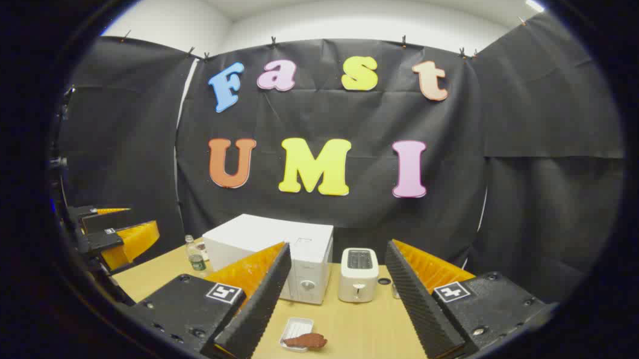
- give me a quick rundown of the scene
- A gripper with black and orange jaws faces a light wood table holding white appliances, a small bottle and a small tray with a reddish-brown item by it. Black cloth hangs behind, with big colorful letters on it. Another orange and black gripper is visible on the left.
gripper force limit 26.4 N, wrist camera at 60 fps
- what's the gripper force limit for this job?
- The gripper force limit is 26.4 N.
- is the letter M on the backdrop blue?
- no, the M is yellow
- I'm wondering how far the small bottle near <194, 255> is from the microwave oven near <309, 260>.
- approximately 40.0 cm
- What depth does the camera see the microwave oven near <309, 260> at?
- approximately 48.5 cm
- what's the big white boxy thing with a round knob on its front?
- looks like a microwave oven
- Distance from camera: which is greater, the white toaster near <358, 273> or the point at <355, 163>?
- the point at <355, 163>
